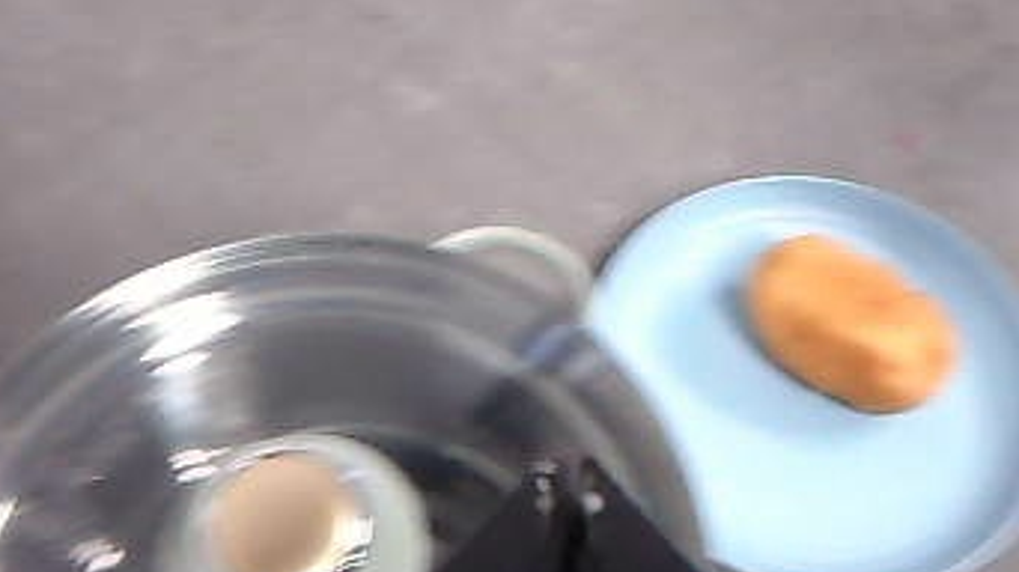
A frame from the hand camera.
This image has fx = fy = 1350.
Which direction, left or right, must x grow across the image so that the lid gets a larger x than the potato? left
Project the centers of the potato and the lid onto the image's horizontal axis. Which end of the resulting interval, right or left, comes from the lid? left
